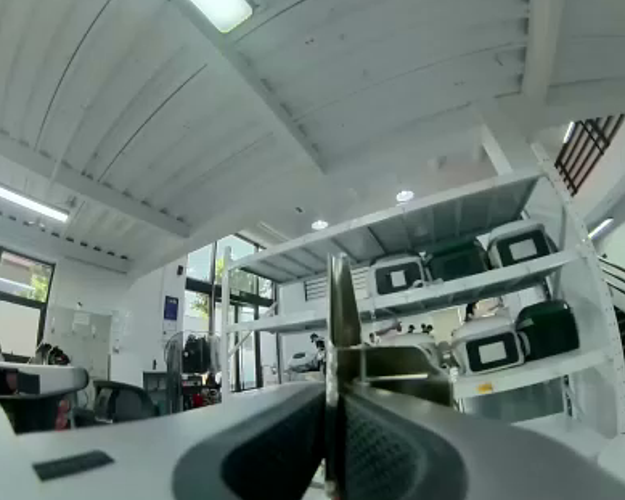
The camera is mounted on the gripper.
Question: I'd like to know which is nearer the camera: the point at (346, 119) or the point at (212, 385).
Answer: the point at (346, 119)

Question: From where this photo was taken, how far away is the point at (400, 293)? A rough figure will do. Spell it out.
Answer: three feet

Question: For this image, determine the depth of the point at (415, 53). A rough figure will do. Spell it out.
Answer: four feet

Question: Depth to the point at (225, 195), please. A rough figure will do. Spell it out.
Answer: eight feet

